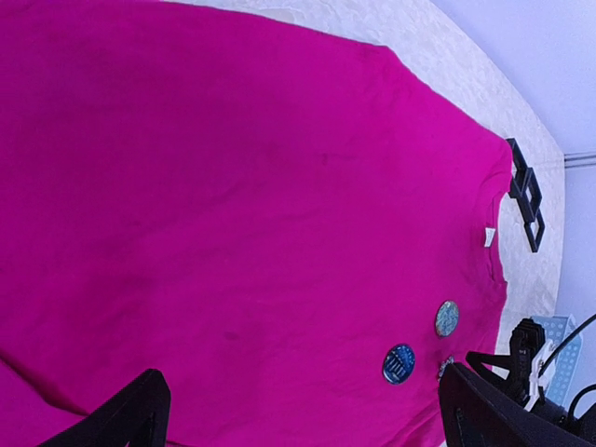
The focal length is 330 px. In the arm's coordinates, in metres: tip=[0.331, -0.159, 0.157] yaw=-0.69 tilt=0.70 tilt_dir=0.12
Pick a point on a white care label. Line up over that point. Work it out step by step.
White care label: at (491, 232)
Where the gripper would land: (195, 304)
Offset right in the picture ≈ 0.359 m
Offset up in the picture ≈ 0.052 m
Picture right, in the arm's axes = (cos(yaw), sin(yaw)) = (cos(-0.69), sin(-0.69)) = (0.771, -0.637)
Picture up, in the arm's axes = (-sin(yaw), cos(yaw)) = (0.637, 0.771)
Move = offset right × picture right + offset up × picture up = 0.359 × (0.771, -0.637) + 0.052 × (0.637, 0.771) = (0.310, -0.189) m
Target = tip + move = (0.331, -0.159) + (0.310, -0.189) = (0.641, -0.348) m
Distance to move = √(0.310² + (-0.189)²) = 0.363 m
Lined up already (within 0.02 m)? 0.363 ≥ 0.02, so no
